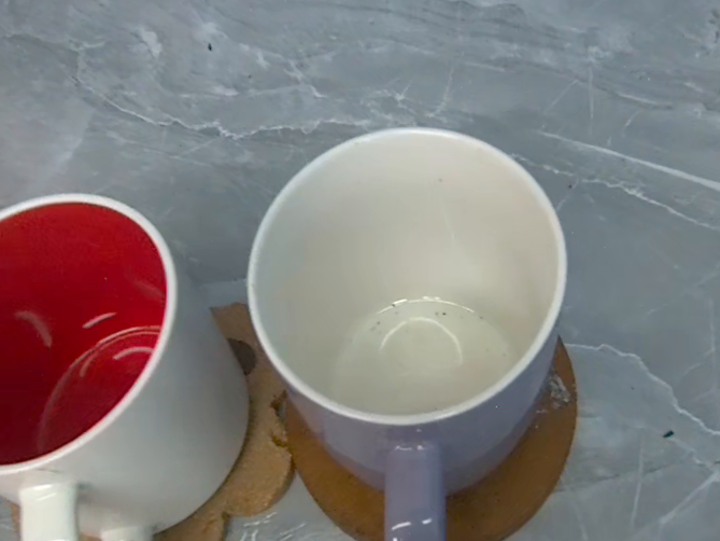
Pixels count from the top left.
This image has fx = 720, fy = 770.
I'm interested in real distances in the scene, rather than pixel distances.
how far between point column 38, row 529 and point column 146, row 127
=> 8.6 inches
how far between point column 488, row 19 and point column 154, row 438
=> 10.5 inches
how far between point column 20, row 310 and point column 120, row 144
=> 5.1 inches
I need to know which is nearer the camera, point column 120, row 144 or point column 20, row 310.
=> Point column 20, row 310
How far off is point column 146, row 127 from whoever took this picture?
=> 14.7 inches
